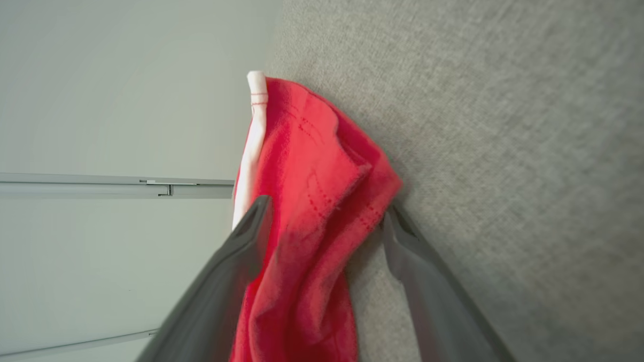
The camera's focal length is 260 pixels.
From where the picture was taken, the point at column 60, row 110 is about forty-six centimetres away.
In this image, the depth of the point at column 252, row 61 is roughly fifty-four centimetres.
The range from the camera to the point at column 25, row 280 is seventy centimetres.
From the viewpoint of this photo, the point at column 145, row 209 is seventy centimetres away.
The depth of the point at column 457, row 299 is six centimetres.
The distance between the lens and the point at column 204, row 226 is eighty-five centimetres.
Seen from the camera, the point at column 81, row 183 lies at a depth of fifty-seven centimetres.
